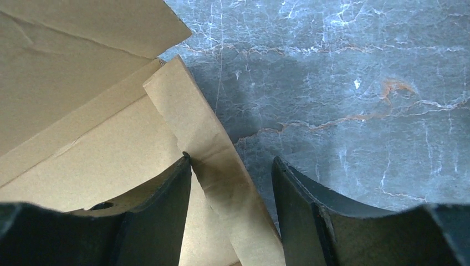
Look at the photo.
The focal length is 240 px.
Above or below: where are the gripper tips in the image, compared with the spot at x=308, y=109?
below
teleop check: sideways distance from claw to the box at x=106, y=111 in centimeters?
8.1 cm left
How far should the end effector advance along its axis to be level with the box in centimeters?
2.8 cm
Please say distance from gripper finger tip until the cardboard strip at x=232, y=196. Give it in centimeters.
2.3 cm
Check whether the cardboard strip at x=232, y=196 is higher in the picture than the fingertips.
no
